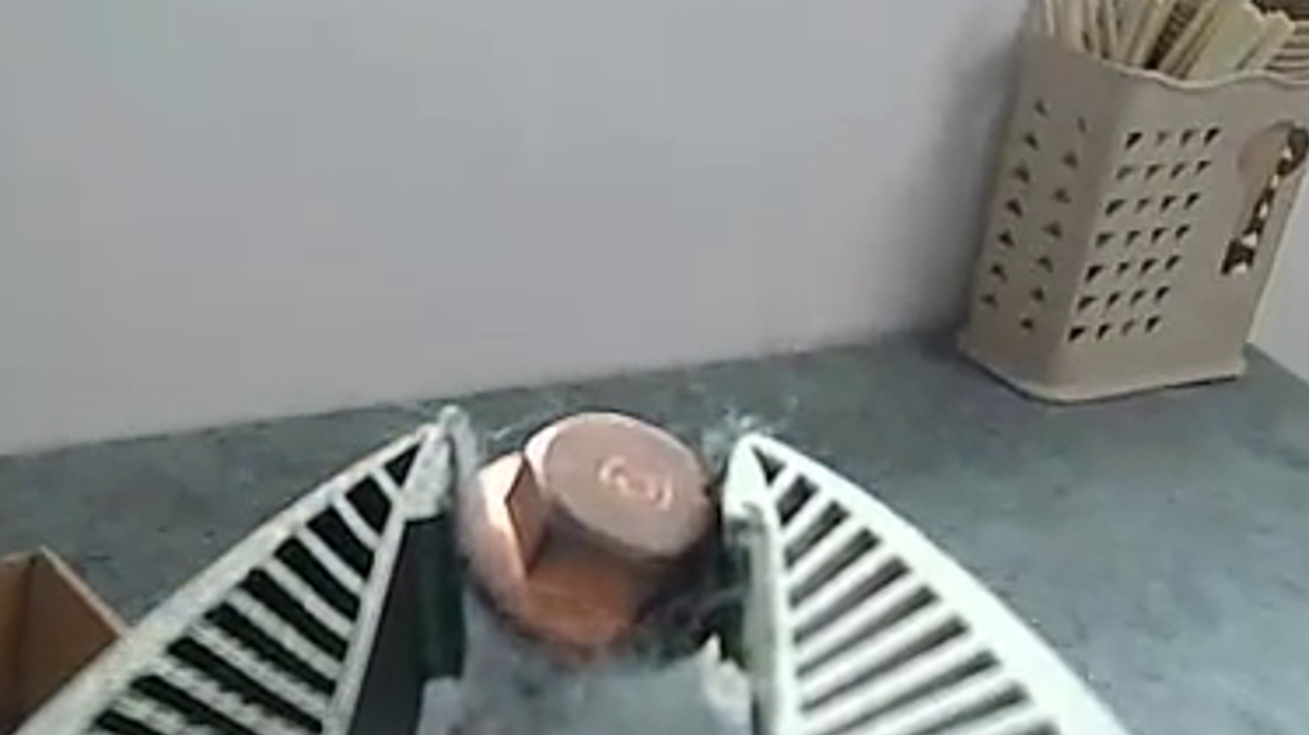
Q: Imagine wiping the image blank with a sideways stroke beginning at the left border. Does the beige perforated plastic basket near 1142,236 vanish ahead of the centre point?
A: no
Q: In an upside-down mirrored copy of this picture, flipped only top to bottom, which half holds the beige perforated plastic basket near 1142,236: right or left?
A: right
